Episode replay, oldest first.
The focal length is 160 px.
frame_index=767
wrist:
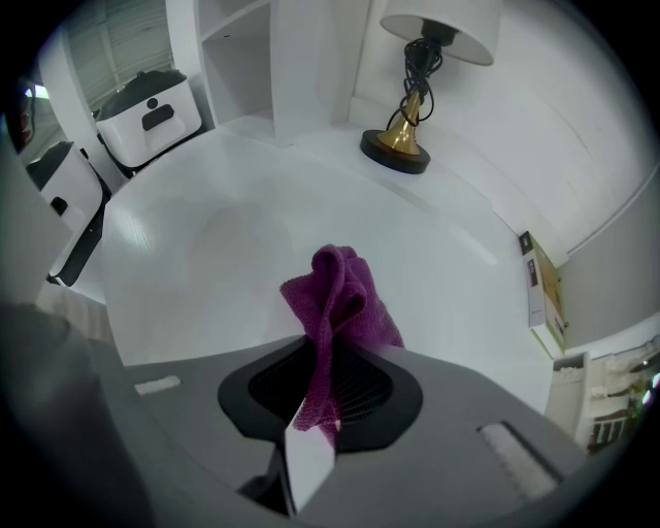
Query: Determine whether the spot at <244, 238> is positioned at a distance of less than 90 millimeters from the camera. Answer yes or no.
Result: No.
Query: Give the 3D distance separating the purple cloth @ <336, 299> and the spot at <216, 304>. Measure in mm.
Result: 104
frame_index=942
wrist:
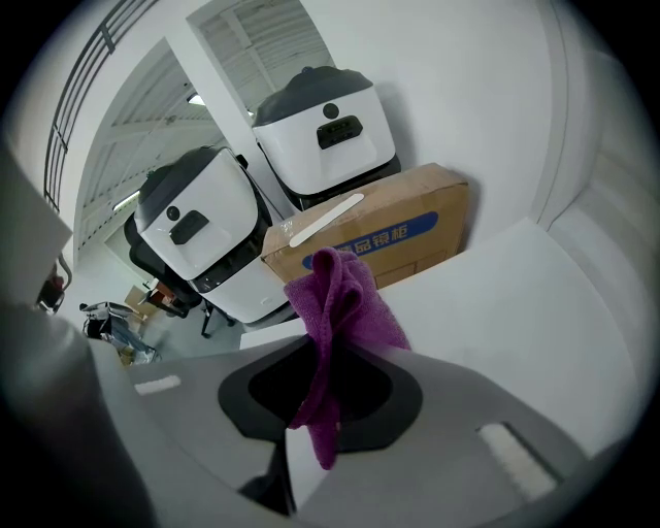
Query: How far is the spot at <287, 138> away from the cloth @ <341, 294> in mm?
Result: 562
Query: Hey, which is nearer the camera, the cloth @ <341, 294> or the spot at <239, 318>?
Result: cloth @ <341, 294>
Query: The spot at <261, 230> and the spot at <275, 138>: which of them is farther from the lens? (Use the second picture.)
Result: spot at <261, 230>
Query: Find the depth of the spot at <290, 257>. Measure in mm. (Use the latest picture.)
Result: 409
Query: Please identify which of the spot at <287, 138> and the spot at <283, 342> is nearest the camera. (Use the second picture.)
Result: spot at <283, 342>
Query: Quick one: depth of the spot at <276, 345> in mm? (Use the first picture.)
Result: 85
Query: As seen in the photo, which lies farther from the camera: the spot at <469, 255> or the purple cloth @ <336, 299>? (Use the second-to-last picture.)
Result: spot at <469, 255>
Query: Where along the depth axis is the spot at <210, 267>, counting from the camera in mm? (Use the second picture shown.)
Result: 564
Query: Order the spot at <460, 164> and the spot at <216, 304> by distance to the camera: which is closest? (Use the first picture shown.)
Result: spot at <216, 304>
